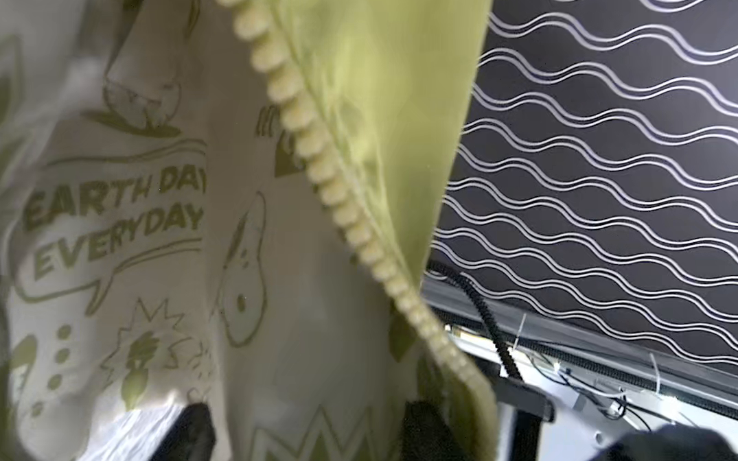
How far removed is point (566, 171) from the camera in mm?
541

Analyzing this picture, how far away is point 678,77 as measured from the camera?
0.449 m

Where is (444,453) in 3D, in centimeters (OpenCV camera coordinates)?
(1.1, 3.3, 8.6)

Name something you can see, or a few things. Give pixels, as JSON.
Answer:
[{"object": "zipper teeth", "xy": [282, 83]}]

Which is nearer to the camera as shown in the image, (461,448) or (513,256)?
(461,448)

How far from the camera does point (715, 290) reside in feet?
1.913

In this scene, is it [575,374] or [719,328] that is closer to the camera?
[719,328]

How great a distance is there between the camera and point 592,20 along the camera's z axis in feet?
1.423

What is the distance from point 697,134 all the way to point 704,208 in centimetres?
8.4

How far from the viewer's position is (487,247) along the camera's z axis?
63.3 centimetres

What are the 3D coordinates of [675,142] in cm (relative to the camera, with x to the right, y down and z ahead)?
(29.9, -8.7, 48.9)

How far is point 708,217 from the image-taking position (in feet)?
1.741

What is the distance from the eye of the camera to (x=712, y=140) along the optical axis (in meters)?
0.479

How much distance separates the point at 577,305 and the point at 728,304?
5.86 inches

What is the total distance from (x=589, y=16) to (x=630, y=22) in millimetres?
35

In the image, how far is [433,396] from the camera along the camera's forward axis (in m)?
0.092

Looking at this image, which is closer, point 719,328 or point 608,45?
point 608,45

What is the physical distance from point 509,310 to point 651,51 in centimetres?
35.6
